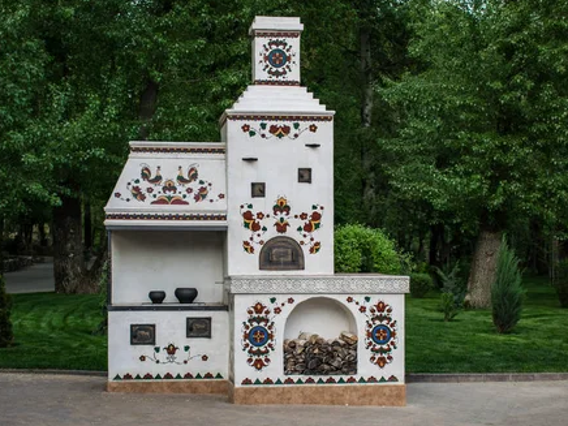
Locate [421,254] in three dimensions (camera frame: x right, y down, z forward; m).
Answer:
(9.08, 2.76, 59.79)

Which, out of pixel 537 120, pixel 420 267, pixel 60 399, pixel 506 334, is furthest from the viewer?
pixel 420 267

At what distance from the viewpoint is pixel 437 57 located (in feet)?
94.3

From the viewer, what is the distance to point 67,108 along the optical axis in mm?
26214

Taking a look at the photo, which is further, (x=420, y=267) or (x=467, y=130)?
(x=420, y=267)

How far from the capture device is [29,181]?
22044 mm

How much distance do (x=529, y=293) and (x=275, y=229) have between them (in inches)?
1022

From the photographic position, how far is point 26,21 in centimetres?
2404

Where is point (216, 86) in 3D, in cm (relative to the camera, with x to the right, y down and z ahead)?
(-188, -353, 2525)

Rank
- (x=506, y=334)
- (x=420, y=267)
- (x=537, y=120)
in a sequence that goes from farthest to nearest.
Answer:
(x=420, y=267), (x=537, y=120), (x=506, y=334)

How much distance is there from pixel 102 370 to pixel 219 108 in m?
11.3

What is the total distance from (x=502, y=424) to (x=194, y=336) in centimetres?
468

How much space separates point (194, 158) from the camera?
1436 cm

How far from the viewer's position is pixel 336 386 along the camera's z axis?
13.0 meters

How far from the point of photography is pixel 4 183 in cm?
2173

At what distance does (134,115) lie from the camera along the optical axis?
95.4 feet

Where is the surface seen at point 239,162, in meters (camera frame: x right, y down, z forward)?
(-0.69, -0.78, 13.94)

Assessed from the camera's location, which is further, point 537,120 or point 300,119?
point 537,120

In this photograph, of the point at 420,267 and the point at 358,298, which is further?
the point at 420,267

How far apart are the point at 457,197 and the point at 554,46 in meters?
5.15

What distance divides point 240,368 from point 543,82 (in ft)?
56.4

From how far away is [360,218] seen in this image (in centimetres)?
3681

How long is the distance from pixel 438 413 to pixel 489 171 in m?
14.9
